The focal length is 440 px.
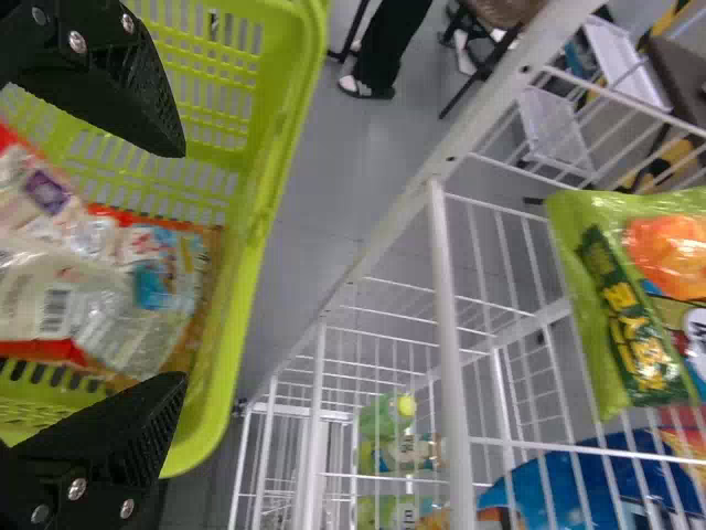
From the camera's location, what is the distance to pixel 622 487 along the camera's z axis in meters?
0.31

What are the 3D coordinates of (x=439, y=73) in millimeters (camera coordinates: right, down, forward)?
(387, -897, 2050)

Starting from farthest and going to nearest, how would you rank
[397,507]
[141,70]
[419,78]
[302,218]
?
[419,78] → [302,218] → [397,507] → [141,70]

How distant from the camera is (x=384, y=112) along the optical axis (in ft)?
5.86

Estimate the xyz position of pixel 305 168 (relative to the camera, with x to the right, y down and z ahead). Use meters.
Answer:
(-0.183, -0.327, 1.510)

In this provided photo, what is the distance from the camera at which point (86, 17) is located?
9.9cm

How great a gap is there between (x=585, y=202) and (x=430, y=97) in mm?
1790

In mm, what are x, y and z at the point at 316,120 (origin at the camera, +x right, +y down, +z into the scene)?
(-157, -533, 1632)

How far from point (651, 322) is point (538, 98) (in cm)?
208.5

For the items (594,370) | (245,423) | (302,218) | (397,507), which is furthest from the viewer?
(302,218)

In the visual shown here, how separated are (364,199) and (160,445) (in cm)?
144.1

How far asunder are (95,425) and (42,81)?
0.09 metres

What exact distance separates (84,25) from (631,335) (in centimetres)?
28.3

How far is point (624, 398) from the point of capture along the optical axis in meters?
0.25

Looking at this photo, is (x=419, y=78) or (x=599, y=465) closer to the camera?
(x=599, y=465)

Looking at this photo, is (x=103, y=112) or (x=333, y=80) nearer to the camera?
(x=103, y=112)

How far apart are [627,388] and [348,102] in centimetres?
166.5

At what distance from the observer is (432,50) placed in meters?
2.12

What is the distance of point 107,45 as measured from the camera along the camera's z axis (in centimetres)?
10.6

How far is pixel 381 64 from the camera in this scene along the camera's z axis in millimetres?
1672

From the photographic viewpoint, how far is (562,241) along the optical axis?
12.22 inches

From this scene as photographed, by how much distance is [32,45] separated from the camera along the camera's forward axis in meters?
0.09
